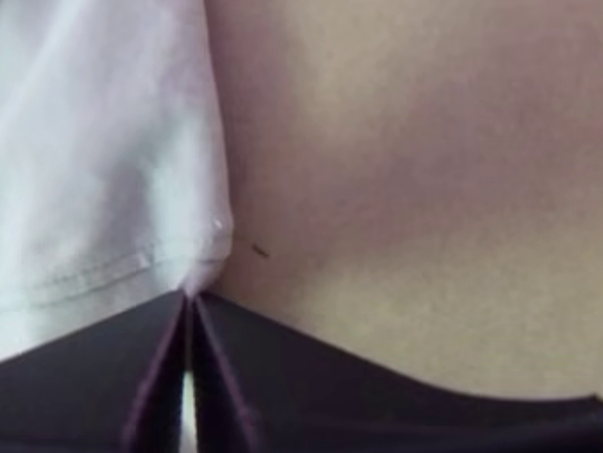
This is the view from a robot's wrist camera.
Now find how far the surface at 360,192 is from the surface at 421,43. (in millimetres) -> Approximately 32 mm.
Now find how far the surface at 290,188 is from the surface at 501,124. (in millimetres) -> Approximately 45 mm.
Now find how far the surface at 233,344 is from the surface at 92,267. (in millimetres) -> Approximately 48 mm.
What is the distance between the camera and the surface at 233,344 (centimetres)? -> It's roughly 7.7 cm from the lens.
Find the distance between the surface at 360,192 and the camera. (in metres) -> I'd say 0.121 m.
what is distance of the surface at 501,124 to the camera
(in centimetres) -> The surface at 501,124 sits about 11.9 cm away.
